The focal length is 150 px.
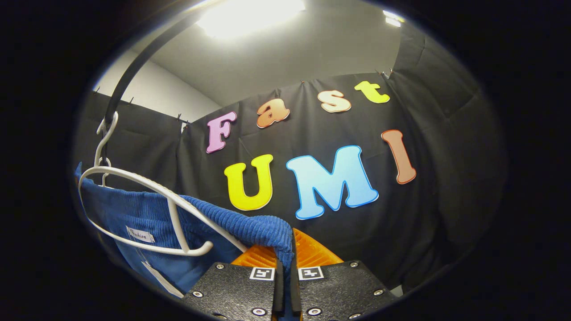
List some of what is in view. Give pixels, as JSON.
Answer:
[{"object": "white hanger", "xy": [159, 188]}]

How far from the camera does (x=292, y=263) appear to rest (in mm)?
78

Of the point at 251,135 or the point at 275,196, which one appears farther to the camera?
the point at 251,135

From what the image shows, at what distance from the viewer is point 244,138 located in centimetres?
81.6

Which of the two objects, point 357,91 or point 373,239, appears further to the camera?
point 357,91

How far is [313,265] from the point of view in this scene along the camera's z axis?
7.2 centimetres

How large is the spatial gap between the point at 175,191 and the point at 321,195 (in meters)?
0.956

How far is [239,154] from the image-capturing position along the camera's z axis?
77.3 centimetres

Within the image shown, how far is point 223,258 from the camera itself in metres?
0.126

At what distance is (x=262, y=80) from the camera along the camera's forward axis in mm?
1808

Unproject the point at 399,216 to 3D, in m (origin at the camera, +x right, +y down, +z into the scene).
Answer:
(0.482, 0.256, 0.432)

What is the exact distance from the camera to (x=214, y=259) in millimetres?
124

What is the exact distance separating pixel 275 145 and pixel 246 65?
165.0cm

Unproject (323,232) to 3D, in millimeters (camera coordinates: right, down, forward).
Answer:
(144, 310, 493)

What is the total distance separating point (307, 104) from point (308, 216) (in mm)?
687

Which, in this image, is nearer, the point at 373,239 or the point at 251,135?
the point at 373,239

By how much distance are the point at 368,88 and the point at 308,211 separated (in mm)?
897

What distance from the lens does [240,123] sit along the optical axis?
0.879m
